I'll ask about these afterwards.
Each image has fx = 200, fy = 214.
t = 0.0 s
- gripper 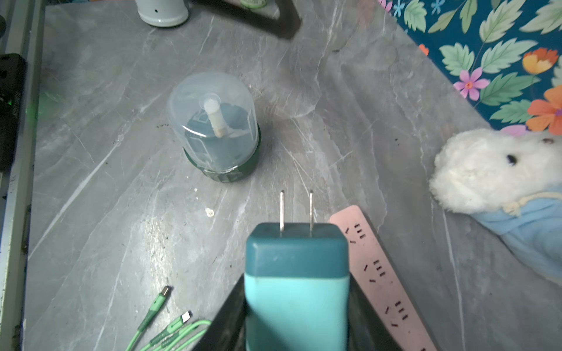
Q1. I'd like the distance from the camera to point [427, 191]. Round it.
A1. approximately 30 cm

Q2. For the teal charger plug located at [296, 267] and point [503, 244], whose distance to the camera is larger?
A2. point [503, 244]

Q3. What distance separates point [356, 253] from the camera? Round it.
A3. approximately 23 cm

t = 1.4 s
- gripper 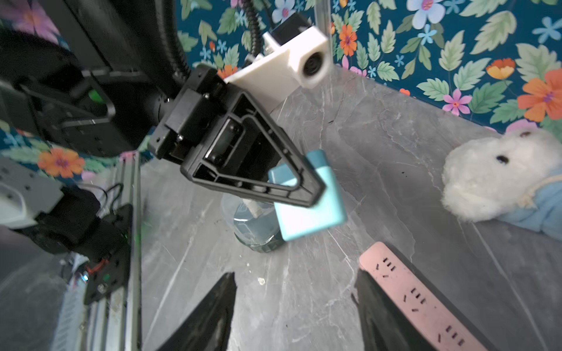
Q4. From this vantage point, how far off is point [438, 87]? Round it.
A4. approximately 45 cm

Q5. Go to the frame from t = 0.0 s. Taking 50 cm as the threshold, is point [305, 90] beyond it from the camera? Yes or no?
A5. no

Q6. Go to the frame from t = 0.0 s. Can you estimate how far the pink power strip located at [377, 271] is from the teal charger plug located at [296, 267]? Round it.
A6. approximately 19 cm

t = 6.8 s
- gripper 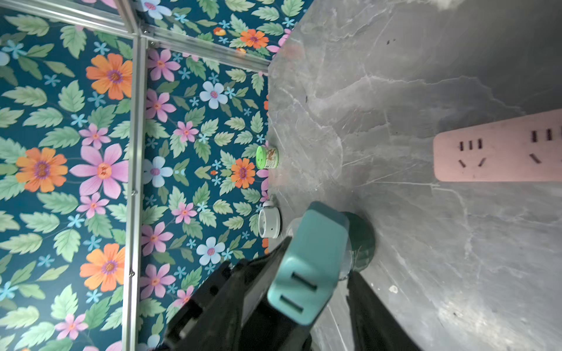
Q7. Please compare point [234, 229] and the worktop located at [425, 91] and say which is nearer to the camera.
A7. the worktop located at [425, 91]

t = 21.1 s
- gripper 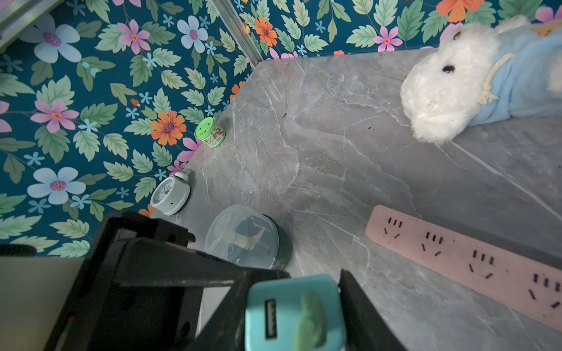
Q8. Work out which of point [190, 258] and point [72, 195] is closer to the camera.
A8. point [190, 258]

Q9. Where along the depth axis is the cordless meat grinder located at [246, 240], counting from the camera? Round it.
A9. approximately 24 cm

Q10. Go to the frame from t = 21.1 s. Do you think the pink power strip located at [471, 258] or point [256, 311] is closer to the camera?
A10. point [256, 311]

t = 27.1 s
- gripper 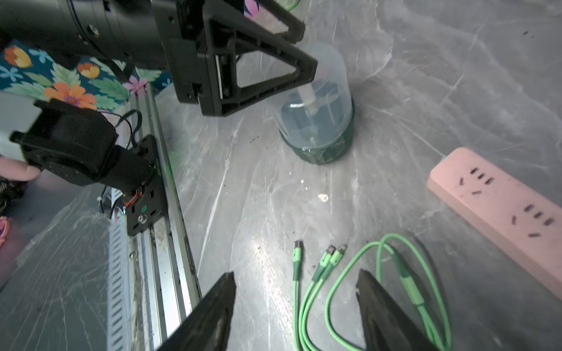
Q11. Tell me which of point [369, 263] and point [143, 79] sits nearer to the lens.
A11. point [369, 263]

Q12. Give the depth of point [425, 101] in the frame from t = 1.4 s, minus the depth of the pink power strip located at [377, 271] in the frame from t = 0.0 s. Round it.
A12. 27 cm

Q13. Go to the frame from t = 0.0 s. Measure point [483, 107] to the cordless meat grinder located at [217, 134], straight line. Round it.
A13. approximately 49 cm

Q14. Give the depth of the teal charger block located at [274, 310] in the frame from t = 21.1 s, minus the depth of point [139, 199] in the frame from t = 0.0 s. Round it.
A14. -18 cm

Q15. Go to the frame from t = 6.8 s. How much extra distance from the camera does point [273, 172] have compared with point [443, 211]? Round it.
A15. approximately 43 cm

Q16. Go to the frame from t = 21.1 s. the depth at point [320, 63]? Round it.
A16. approximately 53 cm

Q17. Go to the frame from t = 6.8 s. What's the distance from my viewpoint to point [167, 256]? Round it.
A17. approximately 62 cm

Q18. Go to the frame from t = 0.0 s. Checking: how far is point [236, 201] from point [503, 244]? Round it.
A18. approximately 38 cm

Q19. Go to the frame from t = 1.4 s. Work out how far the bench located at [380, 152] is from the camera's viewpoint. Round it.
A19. approximately 43 cm

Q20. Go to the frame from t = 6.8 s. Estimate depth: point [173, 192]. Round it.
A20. approximately 63 cm

